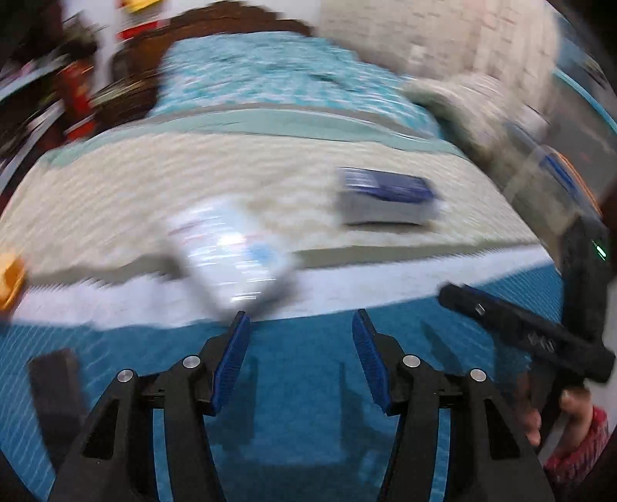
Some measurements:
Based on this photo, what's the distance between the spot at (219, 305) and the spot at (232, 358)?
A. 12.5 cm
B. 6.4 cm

B

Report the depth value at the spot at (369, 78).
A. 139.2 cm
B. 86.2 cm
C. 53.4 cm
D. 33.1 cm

B

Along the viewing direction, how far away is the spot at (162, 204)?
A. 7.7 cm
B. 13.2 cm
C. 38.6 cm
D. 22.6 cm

D

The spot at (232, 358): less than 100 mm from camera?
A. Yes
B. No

A

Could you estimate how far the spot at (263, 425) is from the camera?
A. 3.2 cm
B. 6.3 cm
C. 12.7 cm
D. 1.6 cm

C

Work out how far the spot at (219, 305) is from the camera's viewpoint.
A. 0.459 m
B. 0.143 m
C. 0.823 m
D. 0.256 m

B

